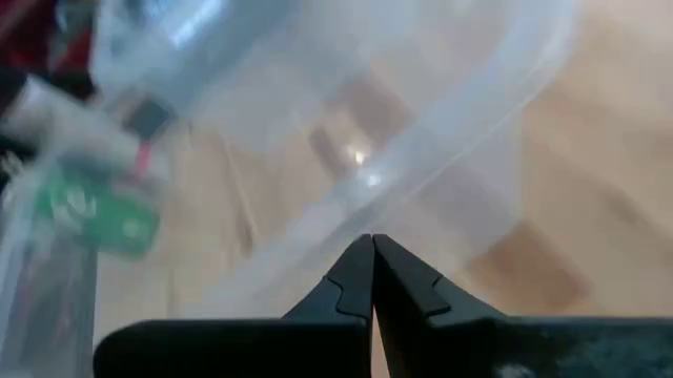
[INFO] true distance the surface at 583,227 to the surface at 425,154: 11cm
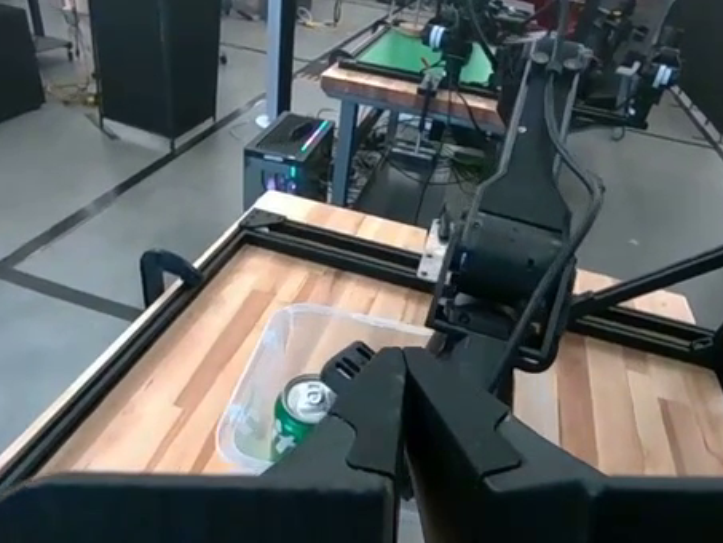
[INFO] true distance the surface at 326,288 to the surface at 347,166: 128cm
